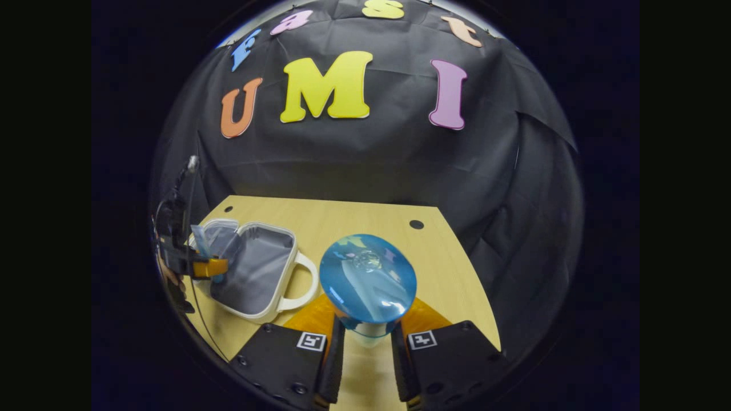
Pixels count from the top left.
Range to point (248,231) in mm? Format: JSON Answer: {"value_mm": 446}
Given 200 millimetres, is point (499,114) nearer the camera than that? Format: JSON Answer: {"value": false}
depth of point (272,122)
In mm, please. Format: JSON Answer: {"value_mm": 565}
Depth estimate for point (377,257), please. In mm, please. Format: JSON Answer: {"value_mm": 83}
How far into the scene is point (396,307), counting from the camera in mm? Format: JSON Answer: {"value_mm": 67}
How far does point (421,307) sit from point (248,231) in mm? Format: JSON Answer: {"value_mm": 494}
